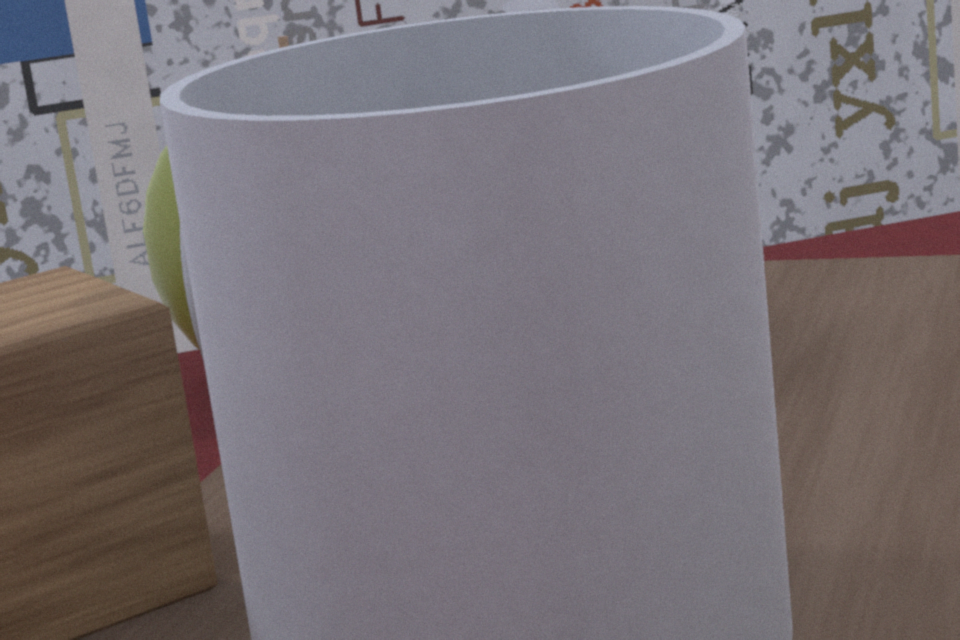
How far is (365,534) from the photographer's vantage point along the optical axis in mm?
268

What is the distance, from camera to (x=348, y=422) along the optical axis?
26.3cm

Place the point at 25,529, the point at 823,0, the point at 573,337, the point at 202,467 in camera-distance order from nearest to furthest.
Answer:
the point at 573,337 < the point at 25,529 < the point at 202,467 < the point at 823,0

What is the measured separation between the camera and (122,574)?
344 mm

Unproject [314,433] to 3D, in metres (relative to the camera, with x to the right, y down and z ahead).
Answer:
(-0.024, 0.016, 0.267)

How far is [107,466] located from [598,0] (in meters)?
0.48

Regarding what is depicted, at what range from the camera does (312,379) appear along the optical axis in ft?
0.87

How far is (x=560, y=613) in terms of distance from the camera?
0.878ft

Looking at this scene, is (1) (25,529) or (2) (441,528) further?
(1) (25,529)

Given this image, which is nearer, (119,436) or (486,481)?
(486,481)

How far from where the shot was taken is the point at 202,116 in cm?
26.3

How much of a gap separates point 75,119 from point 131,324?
16.78 inches

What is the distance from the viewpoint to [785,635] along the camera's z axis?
0.988 ft

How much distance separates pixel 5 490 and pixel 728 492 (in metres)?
0.13

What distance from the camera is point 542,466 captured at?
0.856ft

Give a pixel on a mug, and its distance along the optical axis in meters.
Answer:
(489, 328), 0.255 meters

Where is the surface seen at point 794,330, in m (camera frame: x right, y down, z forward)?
(0.079, 0.003, 0.467)
